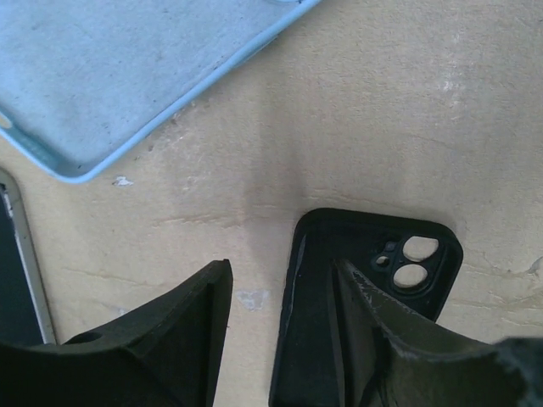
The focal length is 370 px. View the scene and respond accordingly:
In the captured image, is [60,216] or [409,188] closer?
[409,188]

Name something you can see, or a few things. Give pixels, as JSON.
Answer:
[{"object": "black case", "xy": [376, 280]}]

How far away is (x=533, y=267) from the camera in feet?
0.548

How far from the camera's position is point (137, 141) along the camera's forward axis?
0.139 metres

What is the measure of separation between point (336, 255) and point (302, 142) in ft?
0.185

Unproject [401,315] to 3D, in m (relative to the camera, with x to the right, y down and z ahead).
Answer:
(0.032, 0.027, 0.085)

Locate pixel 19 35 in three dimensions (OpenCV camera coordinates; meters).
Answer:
(-0.086, -0.057, 0.131)

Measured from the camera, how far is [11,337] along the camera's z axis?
204 millimetres

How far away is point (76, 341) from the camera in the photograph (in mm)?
73

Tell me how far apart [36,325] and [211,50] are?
0.170 m

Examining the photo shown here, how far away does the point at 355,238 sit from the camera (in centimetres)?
16.2

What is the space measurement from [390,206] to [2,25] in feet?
0.516

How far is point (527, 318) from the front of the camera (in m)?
0.184

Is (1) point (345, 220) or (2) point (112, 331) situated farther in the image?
(1) point (345, 220)

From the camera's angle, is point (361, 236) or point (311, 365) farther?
point (311, 365)

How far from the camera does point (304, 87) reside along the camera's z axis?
0.134 meters

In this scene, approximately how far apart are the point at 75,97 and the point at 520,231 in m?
0.194

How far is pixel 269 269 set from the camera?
179mm
